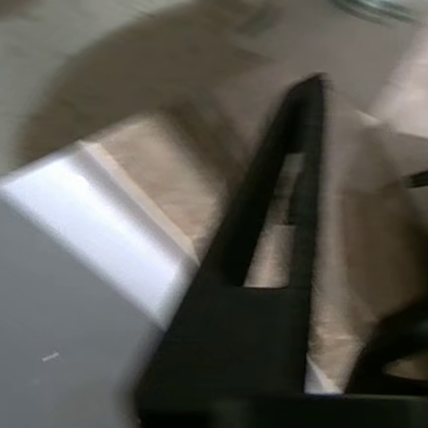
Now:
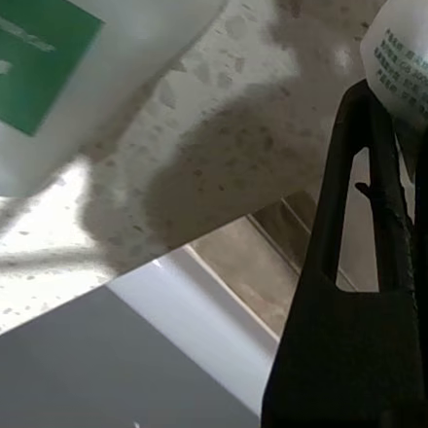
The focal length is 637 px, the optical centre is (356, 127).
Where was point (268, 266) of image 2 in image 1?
[195, 186]
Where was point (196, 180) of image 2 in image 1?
[137, 42]
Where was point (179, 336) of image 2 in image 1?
[99, 258]
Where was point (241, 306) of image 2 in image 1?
[166, 229]
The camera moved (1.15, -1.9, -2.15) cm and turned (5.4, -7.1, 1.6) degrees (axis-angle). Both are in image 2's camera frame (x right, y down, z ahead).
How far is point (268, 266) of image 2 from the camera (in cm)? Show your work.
In image 1: (195, 186)
Lens distortion: small
Without the rotation = (195, 186) rotated by (-5.4, 7.1, -1.6) degrees = (278, 249)
Parallax in y = 249 - 266 = -17 px
Pixels from centre = 249 - 127 = 122 px
Depth = (focal length × move down - pixels from centre × move ahead) / parallax = (637 × (-1.9) - 122 × (-2.15)) / (-17) = (-1210.3 - (-262.3)) / (-17) = -948 / (-17) = 55.8 cm
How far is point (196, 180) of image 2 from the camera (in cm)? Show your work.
In image 1: (137, 42)
Lens distortion: small
Without the rotation = (137, 42) rotated by (-5.4, 7.1, -1.6) degrees = (222, 109)
Parallax in y = 109 - 180 = -71 px
Pixels from centre = 109 - 127 = -18 px
Depth = (focal length × move down - pixels from centre × move ahead) / parallax = (637 × (-1.9) - (-18) × (-2.15)) / (-71) = (-1210.3 - 38.7) / (-71) = -1249 / (-71) = 17.6 cm
